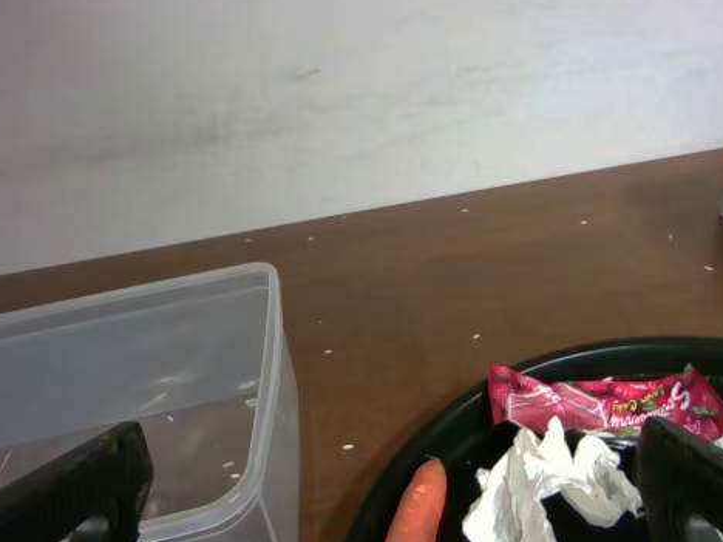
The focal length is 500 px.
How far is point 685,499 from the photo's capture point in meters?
0.077

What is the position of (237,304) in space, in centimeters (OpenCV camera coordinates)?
(-8.2, 2.2, 33.9)

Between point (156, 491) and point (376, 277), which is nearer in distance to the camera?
point (156, 491)

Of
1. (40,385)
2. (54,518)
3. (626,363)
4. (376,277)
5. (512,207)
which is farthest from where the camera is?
(512,207)

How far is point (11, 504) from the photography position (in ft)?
0.221

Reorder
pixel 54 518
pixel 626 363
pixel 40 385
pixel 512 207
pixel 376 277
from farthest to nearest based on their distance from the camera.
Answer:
1. pixel 512 207
2. pixel 376 277
3. pixel 40 385
4. pixel 626 363
5. pixel 54 518

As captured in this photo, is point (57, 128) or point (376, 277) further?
point (57, 128)

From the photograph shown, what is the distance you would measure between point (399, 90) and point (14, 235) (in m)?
0.505

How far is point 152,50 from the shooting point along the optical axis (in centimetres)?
54.5

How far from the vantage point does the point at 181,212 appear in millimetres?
635

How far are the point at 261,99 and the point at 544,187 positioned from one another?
0.346m

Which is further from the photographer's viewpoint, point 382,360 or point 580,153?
point 580,153

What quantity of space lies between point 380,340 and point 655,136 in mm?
454

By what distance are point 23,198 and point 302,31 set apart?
1.275 ft

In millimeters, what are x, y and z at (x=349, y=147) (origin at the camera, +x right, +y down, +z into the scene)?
(-13, -146, 597)

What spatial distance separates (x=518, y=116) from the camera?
0.580 meters

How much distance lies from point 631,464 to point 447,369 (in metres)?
0.136

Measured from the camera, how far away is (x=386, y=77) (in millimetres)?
559

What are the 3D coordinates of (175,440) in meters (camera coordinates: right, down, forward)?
(-0.126, 0.116, 0.350)

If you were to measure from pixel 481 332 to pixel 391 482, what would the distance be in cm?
15.9

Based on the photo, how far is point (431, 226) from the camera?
1.853 ft

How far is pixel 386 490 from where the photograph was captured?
10.25 inches

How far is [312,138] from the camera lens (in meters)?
0.591
